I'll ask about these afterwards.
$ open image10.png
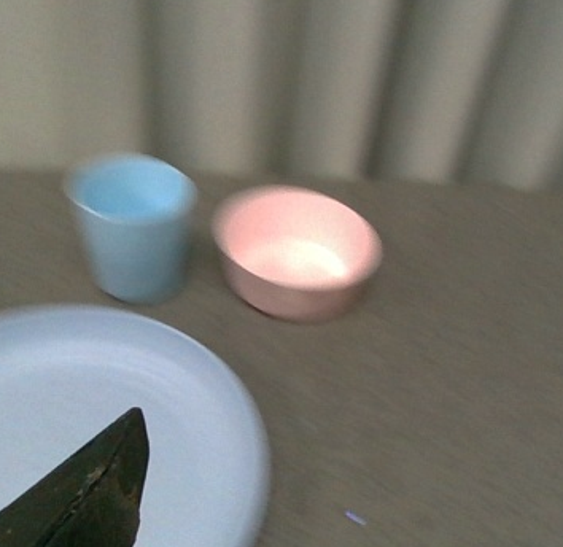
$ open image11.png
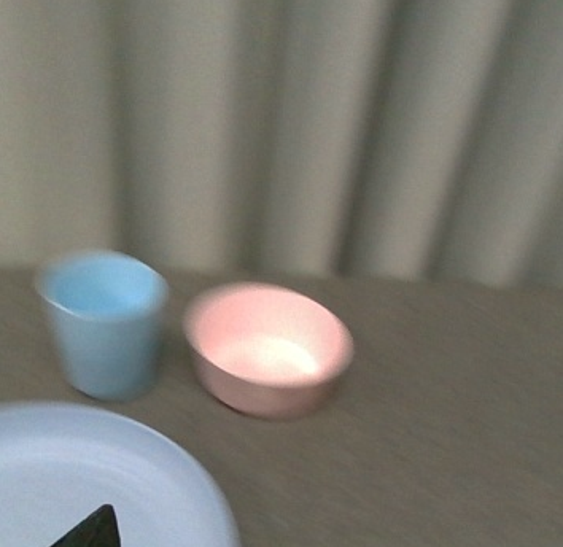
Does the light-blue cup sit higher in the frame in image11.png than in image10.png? no
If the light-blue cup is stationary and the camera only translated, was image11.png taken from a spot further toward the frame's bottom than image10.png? no
